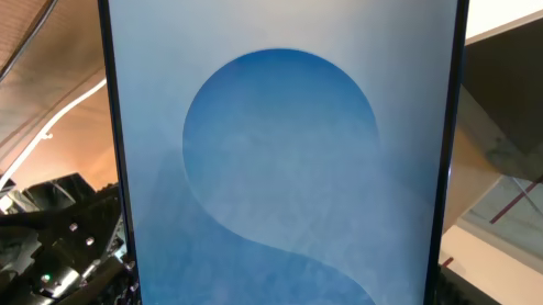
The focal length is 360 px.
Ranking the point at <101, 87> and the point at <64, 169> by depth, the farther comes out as the point at <64, 169>.
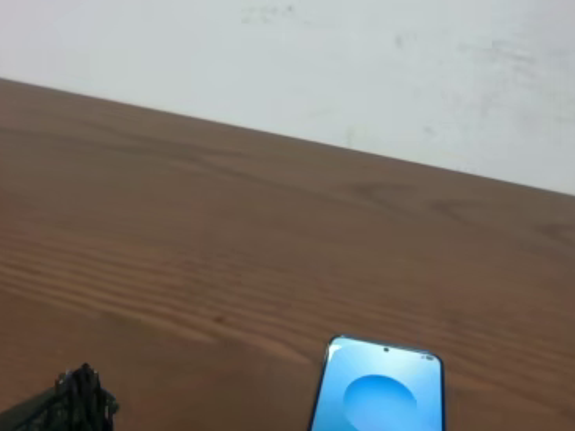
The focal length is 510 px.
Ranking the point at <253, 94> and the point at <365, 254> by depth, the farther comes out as the point at <253, 94>.
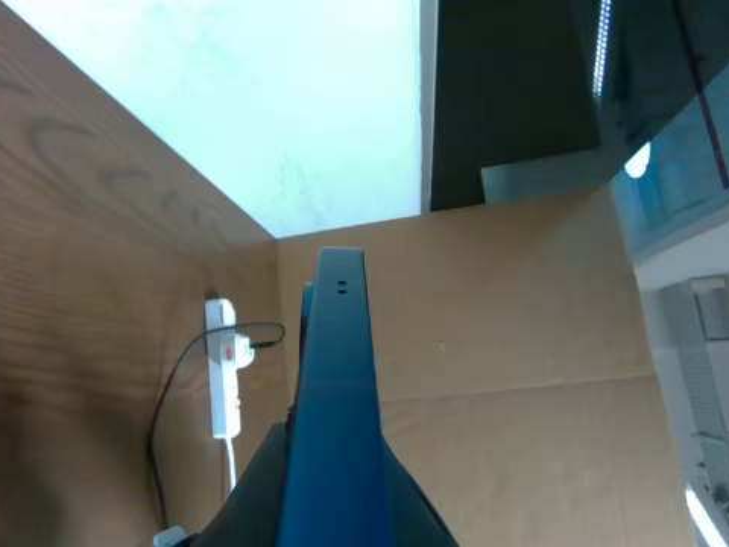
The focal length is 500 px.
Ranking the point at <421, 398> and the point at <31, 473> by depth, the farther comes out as the point at <421, 398>.
